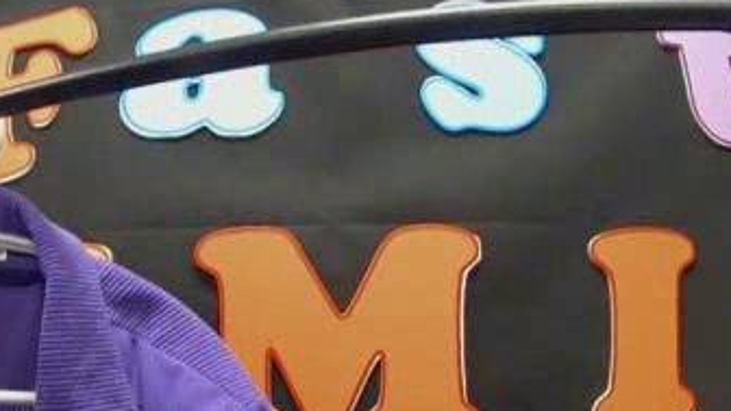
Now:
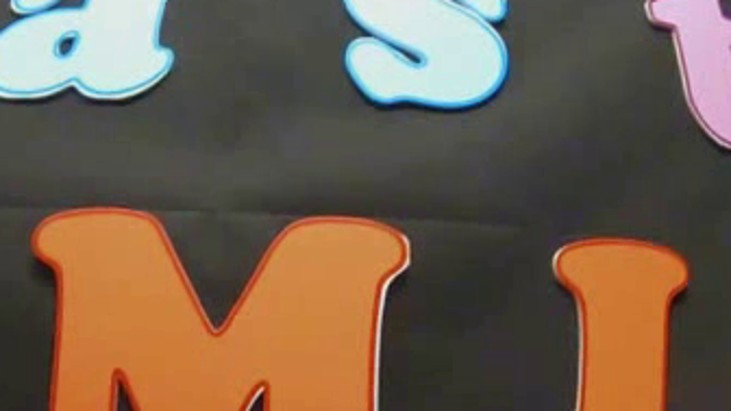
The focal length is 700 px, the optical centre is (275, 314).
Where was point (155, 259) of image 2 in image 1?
[292, 264]
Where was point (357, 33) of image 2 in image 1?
[428, 73]
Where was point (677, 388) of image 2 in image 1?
[688, 341]
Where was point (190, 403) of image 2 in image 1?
[325, 370]
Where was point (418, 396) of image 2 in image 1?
[495, 356]
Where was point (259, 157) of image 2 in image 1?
[363, 179]
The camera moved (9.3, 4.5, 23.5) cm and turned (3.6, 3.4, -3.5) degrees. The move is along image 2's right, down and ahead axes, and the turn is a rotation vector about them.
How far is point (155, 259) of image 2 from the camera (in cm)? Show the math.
Match in image 1: (292, 264)
Lens distortion: too large to triangulate
Depth ≈ 71.4 cm
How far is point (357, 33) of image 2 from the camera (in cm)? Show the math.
Match in image 1: (428, 73)
Lens distortion: too large to triangulate
Depth ≈ 76.8 cm
